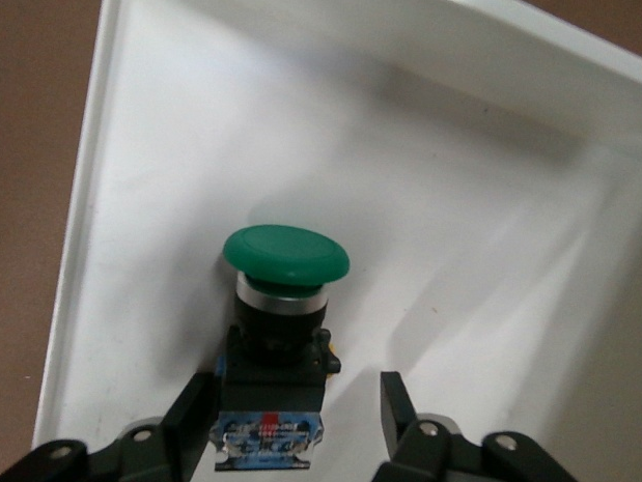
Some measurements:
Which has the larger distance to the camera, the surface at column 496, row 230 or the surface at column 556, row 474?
surface at column 496, row 230
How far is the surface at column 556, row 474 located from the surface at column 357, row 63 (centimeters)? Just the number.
12.8
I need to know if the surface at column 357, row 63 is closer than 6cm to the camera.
Nope
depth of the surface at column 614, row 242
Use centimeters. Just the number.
15.4
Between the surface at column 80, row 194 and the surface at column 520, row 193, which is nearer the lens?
surface at column 80, row 194
